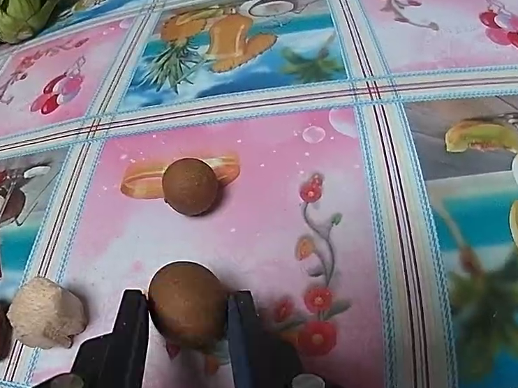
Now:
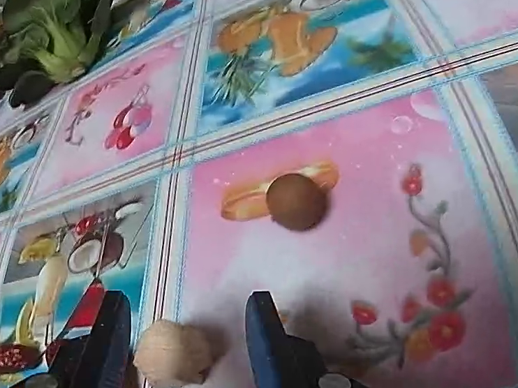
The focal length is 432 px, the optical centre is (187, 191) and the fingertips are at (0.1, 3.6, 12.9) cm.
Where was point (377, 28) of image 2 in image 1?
[316, 43]
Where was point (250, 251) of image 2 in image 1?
[140, 228]
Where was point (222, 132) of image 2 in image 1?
[140, 113]
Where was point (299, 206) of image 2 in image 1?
[193, 193]
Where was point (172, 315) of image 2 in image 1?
[55, 277]
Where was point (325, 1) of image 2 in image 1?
[274, 10]
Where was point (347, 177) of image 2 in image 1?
[248, 174]
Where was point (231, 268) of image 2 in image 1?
[119, 241]
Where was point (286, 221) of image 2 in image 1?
[178, 205]
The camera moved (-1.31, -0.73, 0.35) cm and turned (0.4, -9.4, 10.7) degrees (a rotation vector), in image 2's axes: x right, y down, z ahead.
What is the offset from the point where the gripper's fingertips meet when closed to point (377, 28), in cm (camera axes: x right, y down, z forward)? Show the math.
Match in image 1: (316, 43)
Lens distortion: too large to triangulate
Depth by eye: about 20.7 cm
Right of the camera: about 10.4 cm
Down from the camera: about -8.9 cm
Offset = (right, down, depth) - fingertips = (10.4, -8.9, 20.7) - (0.1, 3.6, 12.9) = (10.3, -12.5, 7.8) cm
Between the fingers? no
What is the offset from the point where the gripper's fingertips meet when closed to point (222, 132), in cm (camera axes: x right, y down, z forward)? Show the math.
Match in image 1: (140, 113)
Lens distortion: small
Without the rotation = (140, 113) rotated by (-0.4, 9.4, -10.7) degrees = (197, 120)
Shift in x = 197 - 222 = -25 px
Pixels from centre = 197 - 187 = 10 px
Depth = (focal length * move right - pixels from centre * move ahead) / shift = (432 * (-1.31) - 10 * 0.35) / (-25) = (-565.92 - 3.5) / (-25) = -569.42 / (-25) = 22.8 cm
Right of the camera = (x - centre x) * depth / focal length = (222 - 187) * 22.8 / 432 = 1.8 cm
Down from the camera = (y - centre y) * depth / focal length = (132 - 191) * 22.8 / 432 = -3.1 cm
Offset = (right, down, depth) - fingertips = (1.8, -3.1, 22.8) - (0.1, 3.6, 12.9) = (1.7, -6.7, 9.9) cm
Between the fingers? no
